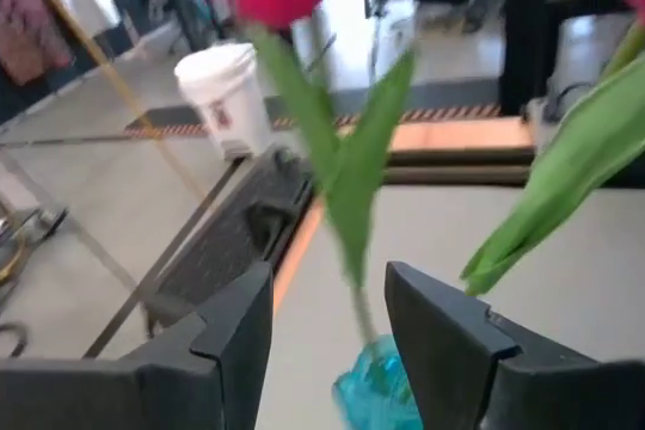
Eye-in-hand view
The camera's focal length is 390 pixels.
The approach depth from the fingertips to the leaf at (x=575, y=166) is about one inch.
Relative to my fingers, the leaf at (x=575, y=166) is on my right.
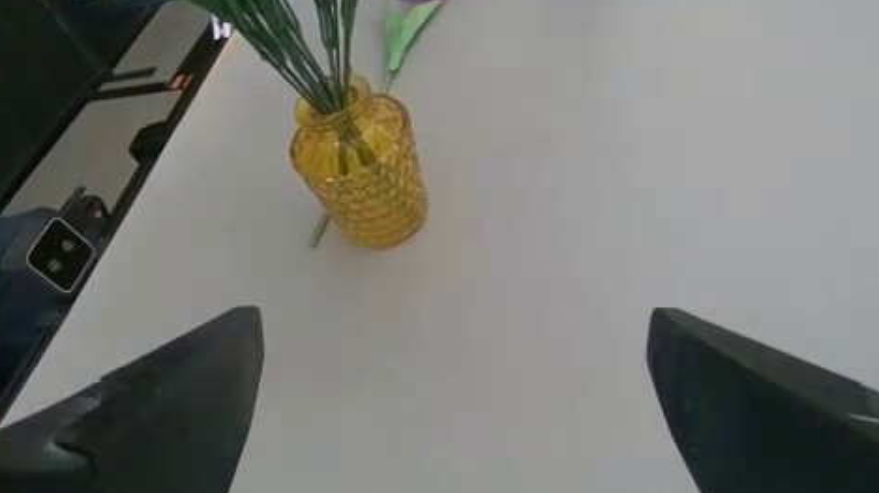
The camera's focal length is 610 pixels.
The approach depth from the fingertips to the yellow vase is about nine inches.
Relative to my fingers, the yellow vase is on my left.
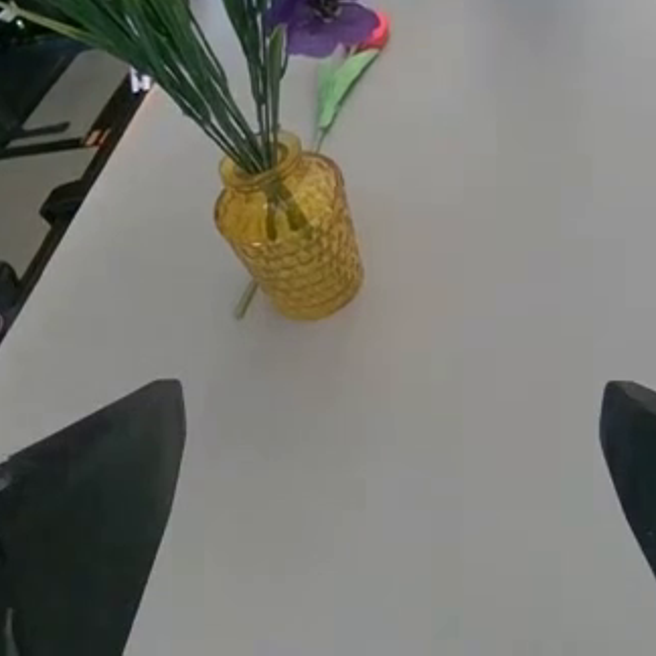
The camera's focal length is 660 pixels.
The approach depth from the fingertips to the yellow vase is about nine inches.
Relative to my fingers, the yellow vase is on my left.
